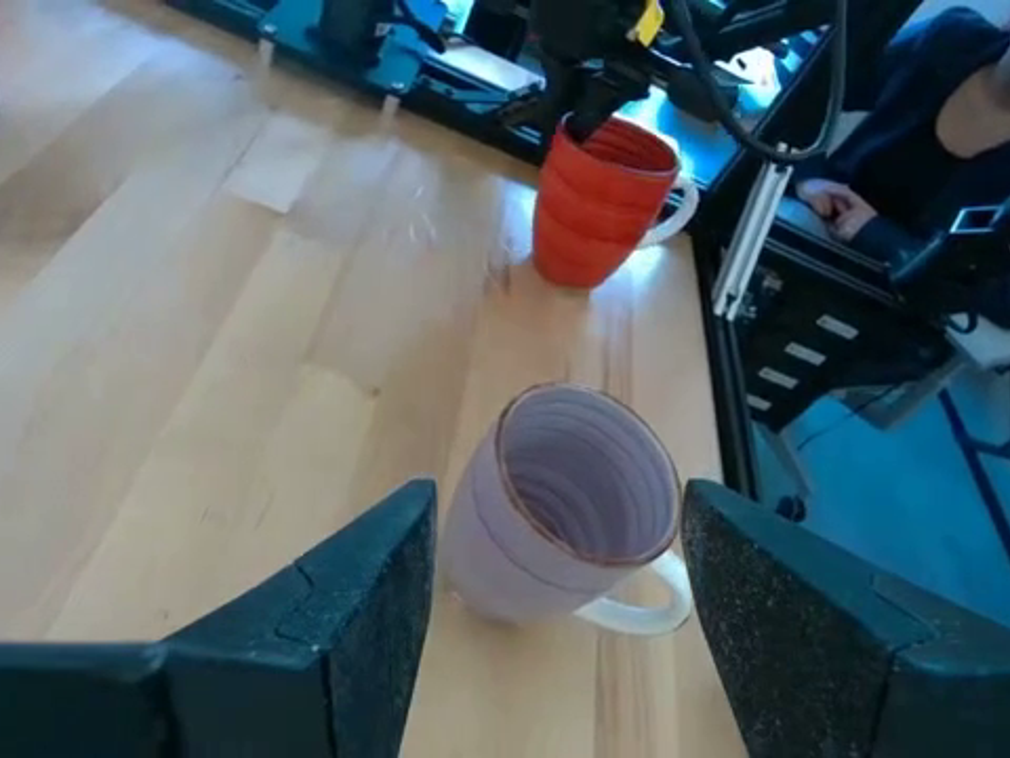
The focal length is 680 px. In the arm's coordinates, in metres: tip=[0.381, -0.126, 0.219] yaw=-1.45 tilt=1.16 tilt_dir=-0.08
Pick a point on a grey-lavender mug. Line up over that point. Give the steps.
Grey-lavender mug: pixel (564, 506)
Spot straight below the gripper: below the picture
Gap right in the picture ≈ 0.098 m
Gap up in the picture ≈ 0.129 m
Picture right, in the arm's axes = (cos(yaw), sin(yaw)) = (cos(-1.45), sin(-1.45)) = (0.121, -0.993)
Picture up, in the arm's axes = (-sin(yaw), cos(yaw)) = (0.993, 0.121)
Move = gap right · picture right + gap up · picture up = 0.098 · (0.121, -0.993) + 0.129 · (0.993, 0.121) = (0.140, -0.082) m
Target = tip + move = (0.381, -0.126) + (0.140, -0.082) = (0.521, -0.208) m
Distance to move = √(0.140² + (-0.082)²) = 0.162 m
Lined up already (within 0.02 m)? 0.162 ≥ 0.02, so no
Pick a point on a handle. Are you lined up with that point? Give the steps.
Handle: pixel (621, 617)
Spot straight below the gripper: below the picture
Gap right in the picture ≈ 0.129 m
Gap up in the picture ≈ 0.080 m
Picture right, in the arm's axes = (cos(yaw), sin(yaw)) = (cos(-1.45), sin(-1.45)) = (0.121, -0.993)
Picture up, in the arm's axes = (-sin(yaw), cos(yaw)) = (0.993, 0.121)
Move = gap right · picture right + gap up · picture up = 0.129 · (0.121, -0.993) + 0.080 · (0.993, 0.121) = (0.095, -0.118) m
Target = tip + move = (0.381, -0.126) + (0.095, -0.118) = (0.476, -0.244) m
Distance to move = √(0.095² + (-0.118)²) = 0.151 m
Lined up (within 0.02 m)? 0.151 ≥ 0.02, so no
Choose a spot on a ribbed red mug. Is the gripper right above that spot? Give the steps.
Ribbed red mug: pixel (611, 177)
Spot straight below the gripper: below the picture
Gap right in the picture ≈ 0.115 m
Gap up in the picture ≈ 0.350 m
Picture right, in the arm's axes = (cos(yaw), sin(yaw)) = (cos(-1.45), sin(-1.45)) = (0.121, -0.993)
Picture up, in the arm's axes = (-sin(yaw), cos(yaw)) = (0.993, 0.121)
Move = gap right · picture right + gap up · picture up = 0.115 · (0.121, -0.993) + 0.350 · (0.993, 0.121) = (0.361, -0.072) m
Target = tip + move = (0.381, -0.126) + (0.361, -0.072) = (0.742, -0.198) m
Distance to move = √(0.361² + (-0.072)²) = 0.368 m
Lined up (within 0.02 m)? 0.368 ≥ 0.02, so no
